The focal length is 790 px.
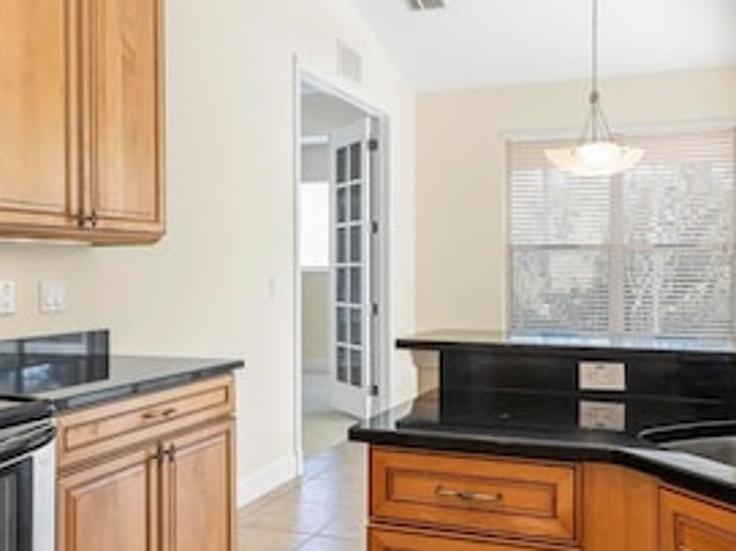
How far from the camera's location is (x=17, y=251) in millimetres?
2816

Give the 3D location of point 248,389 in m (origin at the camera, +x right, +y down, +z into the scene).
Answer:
(-0.62, 0.60, 4.20)

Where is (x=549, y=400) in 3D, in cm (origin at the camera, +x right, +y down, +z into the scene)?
(49, 33, 209)

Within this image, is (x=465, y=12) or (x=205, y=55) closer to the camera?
(x=205, y=55)

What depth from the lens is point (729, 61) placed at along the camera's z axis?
5945mm

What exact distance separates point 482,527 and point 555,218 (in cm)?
523

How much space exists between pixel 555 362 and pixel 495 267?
461cm

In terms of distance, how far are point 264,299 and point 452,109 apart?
3.25 metres

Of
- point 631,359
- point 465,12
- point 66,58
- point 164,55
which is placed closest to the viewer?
point 631,359

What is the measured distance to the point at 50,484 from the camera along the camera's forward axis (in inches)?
82.9

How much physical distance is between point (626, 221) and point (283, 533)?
396 cm

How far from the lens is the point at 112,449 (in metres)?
2.36

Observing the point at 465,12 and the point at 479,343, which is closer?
the point at 479,343

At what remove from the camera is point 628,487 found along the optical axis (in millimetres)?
1540

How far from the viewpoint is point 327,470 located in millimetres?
4821

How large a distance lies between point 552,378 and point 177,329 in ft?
6.60

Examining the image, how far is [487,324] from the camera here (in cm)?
672

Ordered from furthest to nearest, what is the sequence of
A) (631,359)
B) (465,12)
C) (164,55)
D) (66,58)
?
(465,12) > (164,55) > (66,58) > (631,359)

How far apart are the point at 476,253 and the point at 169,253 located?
3.68 metres

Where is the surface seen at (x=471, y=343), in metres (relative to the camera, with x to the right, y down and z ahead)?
(0.30, 0.19, 2.22)

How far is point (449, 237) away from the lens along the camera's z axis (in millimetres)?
6881

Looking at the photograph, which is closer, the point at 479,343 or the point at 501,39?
the point at 479,343

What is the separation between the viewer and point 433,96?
22.7 ft
